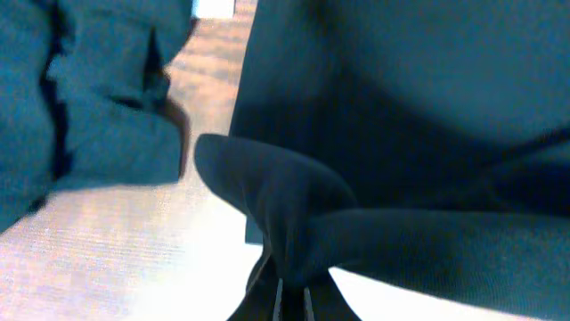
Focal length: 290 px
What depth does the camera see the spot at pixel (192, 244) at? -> 7.7 in.
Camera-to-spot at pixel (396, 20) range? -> 7.1 in.
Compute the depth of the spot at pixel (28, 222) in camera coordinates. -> 7.9 in.
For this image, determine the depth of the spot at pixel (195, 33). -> 8.0 in.
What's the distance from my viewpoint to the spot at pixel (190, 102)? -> 7.9 in.
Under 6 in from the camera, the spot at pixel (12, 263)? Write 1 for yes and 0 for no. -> 0
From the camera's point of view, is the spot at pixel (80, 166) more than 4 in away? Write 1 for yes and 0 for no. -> 1
